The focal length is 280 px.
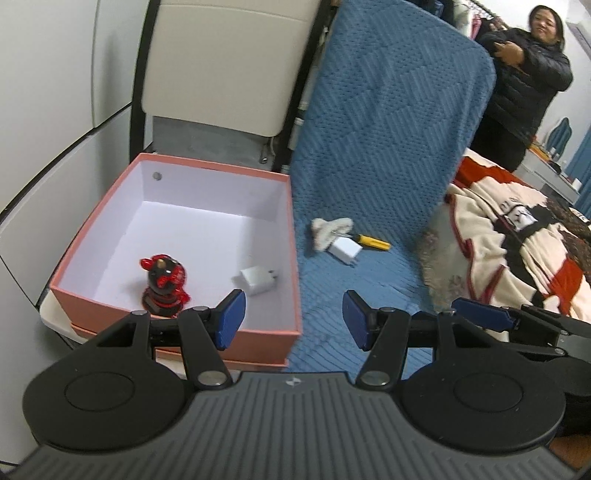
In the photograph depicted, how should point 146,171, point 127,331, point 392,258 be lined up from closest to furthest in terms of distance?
point 127,331, point 146,171, point 392,258

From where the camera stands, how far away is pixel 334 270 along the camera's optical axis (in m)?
0.583

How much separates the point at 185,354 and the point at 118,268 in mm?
454

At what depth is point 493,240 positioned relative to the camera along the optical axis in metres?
0.487

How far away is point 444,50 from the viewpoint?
400 millimetres

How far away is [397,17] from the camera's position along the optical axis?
37.1 centimetres

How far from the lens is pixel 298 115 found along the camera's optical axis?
51.3 centimetres

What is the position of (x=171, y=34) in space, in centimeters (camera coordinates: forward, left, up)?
(42.3, 25.3, 41.4)

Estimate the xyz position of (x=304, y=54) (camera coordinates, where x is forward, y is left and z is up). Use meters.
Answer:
(0.438, -0.017, 0.334)

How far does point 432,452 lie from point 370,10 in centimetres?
56.6

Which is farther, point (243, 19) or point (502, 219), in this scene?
point (502, 219)

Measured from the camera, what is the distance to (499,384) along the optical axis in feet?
0.159

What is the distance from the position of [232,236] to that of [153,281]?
0.771ft

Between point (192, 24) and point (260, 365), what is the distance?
2.047 ft

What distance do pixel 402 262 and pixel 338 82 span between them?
0.446 meters

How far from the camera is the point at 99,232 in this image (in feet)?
1.238

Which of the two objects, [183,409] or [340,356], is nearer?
[183,409]

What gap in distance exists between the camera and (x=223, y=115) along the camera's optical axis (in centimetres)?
51.7

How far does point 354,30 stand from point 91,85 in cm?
57.3

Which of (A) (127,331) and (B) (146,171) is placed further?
(B) (146,171)

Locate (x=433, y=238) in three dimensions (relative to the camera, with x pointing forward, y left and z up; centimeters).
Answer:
(65.0, -34.8, -0.5)

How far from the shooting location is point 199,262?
1.633 ft

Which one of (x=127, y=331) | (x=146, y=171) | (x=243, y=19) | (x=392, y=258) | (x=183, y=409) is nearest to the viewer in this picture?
(x=183, y=409)
